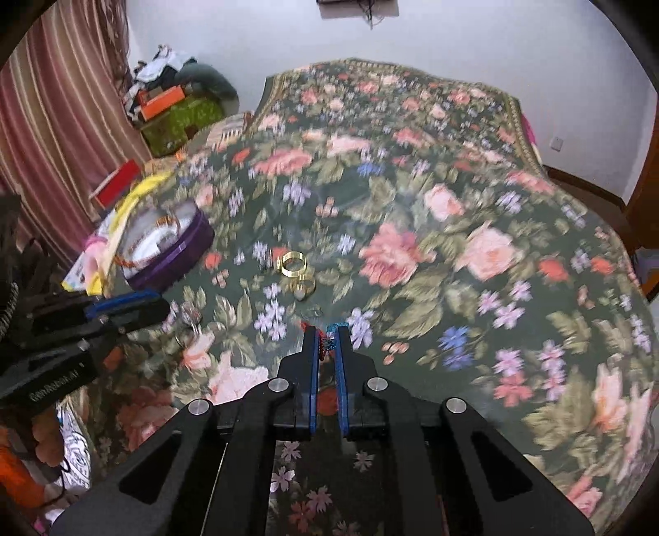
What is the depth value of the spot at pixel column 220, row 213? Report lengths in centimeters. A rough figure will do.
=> Approx. 25 centimeters
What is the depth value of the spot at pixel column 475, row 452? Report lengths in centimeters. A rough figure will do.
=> Approx. 4 centimeters
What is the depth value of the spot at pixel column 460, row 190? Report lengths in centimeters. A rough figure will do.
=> Approx. 19 centimeters
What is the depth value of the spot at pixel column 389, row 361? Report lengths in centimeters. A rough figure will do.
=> Approx. 12 centimeters
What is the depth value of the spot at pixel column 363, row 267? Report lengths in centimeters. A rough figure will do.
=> Approx. 18 centimeters
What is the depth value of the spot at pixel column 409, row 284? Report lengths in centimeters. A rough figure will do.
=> Approx. 16 centimeters
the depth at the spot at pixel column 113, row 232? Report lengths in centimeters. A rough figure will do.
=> Approx. 42 centimeters
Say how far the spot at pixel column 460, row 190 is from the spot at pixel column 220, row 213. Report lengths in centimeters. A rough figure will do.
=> Approx. 24 centimeters
